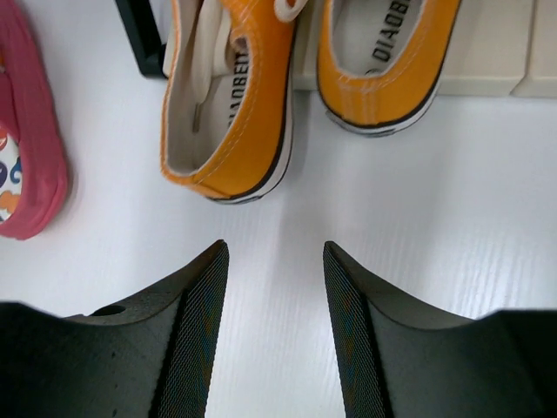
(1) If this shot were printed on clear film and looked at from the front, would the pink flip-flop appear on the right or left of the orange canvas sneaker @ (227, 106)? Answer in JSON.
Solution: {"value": "left"}
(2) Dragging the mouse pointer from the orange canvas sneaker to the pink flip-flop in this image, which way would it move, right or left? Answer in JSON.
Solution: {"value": "left"}
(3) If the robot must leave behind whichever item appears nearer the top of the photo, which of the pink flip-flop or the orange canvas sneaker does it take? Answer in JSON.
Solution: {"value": "the pink flip-flop"}
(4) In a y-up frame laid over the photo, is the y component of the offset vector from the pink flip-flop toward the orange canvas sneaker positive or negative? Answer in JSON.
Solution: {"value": "positive"}
